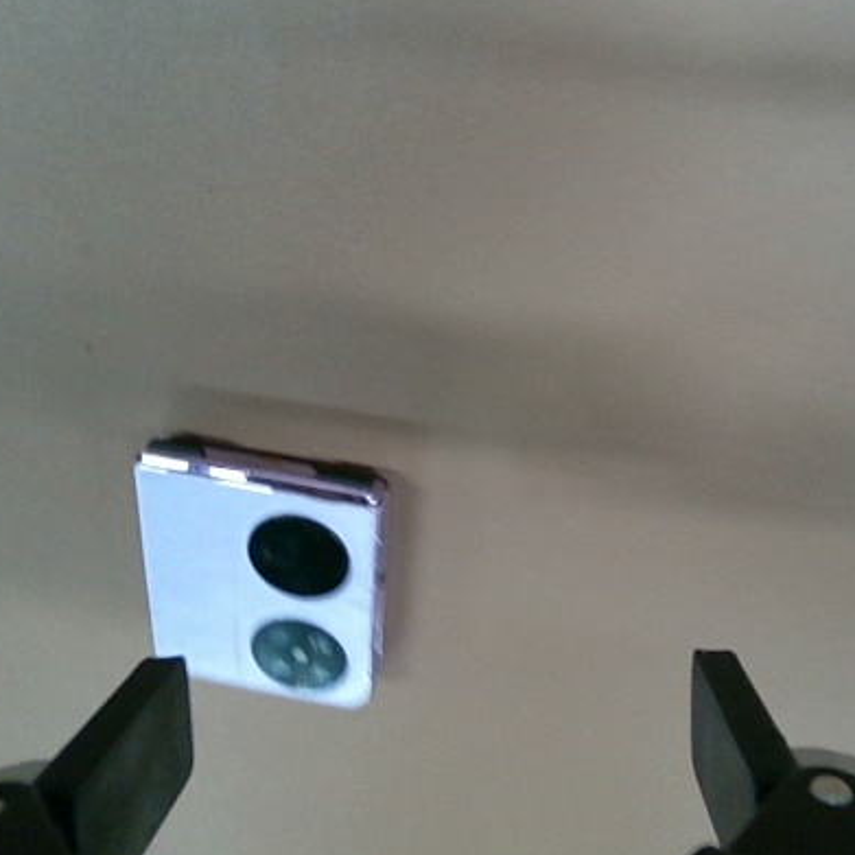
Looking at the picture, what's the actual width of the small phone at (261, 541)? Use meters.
0.08

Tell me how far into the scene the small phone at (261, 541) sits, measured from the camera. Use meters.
0.25

